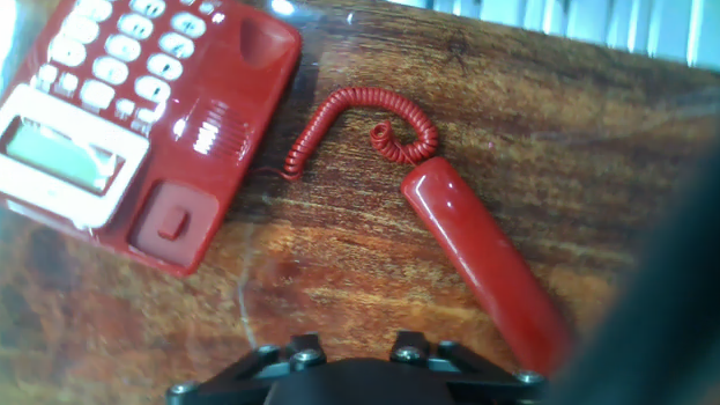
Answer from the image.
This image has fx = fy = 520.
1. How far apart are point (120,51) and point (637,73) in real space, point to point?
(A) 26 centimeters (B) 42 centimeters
B
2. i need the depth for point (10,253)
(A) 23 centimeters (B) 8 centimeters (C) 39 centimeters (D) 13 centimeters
C
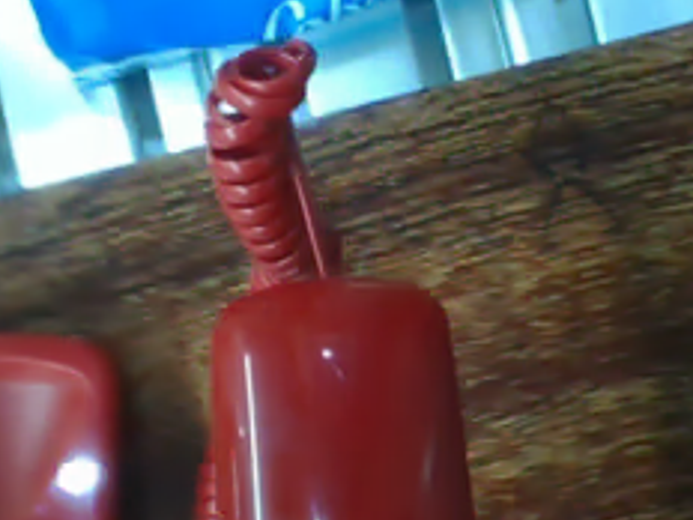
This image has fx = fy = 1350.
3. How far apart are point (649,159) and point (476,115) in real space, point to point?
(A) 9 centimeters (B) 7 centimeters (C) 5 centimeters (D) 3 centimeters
C
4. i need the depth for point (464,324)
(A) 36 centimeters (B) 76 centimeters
A
